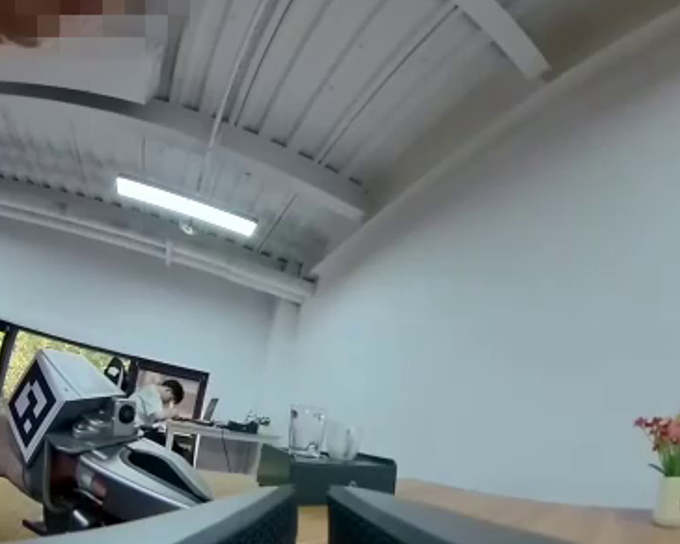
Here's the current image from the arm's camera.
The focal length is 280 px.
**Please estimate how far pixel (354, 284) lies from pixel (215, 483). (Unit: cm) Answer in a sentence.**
Between pixel (354, 284) and pixel (215, 483), the distance is 221.9cm.

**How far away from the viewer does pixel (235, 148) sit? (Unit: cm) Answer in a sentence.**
Looking through the camera, pixel (235, 148) is about 208.9cm away.

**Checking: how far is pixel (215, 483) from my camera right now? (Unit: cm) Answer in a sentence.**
The camera sees pixel (215, 483) at a depth of 38.3cm.

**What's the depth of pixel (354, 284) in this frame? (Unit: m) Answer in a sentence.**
Pixel (354, 284) has a depth from the camera of 2.555m.

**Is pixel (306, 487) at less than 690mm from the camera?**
Yes.

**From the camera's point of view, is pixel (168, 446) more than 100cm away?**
Yes.

